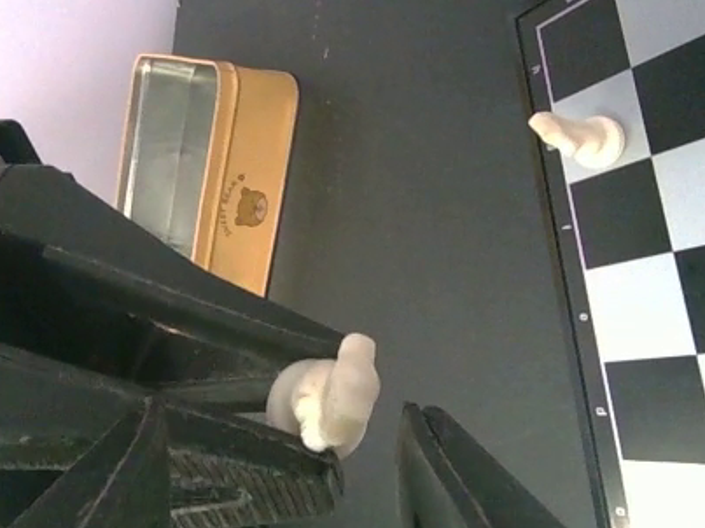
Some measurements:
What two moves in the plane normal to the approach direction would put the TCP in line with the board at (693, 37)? right: 5.0 in, up: 1.0 in
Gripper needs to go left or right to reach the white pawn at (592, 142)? right
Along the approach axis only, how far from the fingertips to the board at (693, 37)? approx. 5.6 in
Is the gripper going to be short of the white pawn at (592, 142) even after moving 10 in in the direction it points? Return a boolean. false
